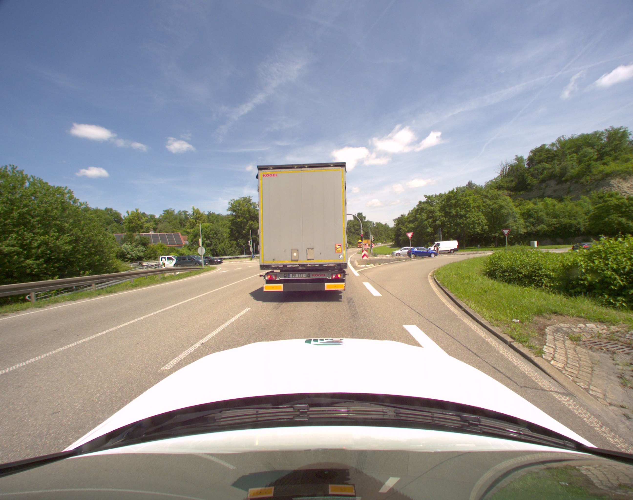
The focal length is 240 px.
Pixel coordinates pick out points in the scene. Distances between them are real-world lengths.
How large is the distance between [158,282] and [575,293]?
16155mm

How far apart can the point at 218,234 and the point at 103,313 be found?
202 ft

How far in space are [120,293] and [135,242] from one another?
4956cm

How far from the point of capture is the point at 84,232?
50.4 feet

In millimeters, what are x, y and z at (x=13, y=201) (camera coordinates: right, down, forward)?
(-17067, -2584, 13126)

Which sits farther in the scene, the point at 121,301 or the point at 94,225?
the point at 94,225

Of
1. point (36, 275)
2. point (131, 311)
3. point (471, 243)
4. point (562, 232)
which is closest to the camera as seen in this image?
point (131, 311)

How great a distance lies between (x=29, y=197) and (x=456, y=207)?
184ft

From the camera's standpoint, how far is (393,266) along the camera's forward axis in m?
18.7

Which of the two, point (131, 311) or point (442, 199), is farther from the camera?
point (442, 199)

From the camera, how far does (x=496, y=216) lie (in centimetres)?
5086

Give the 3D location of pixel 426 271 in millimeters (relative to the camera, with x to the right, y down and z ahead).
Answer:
(6604, 1404, 14802)

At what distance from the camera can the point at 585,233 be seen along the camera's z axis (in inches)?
2011

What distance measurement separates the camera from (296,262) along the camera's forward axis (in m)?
6.80

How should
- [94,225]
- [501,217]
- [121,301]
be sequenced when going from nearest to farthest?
[121,301] < [94,225] < [501,217]

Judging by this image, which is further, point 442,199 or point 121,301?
point 442,199

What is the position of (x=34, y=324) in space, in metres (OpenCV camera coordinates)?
(-6.46, 1.69, 5.33)

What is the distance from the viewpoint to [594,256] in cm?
568

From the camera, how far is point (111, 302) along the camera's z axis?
25.7ft

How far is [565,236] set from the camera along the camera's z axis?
52.8 meters

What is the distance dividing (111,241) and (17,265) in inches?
226

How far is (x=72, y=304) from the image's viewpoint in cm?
760

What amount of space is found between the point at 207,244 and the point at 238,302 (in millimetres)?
63690
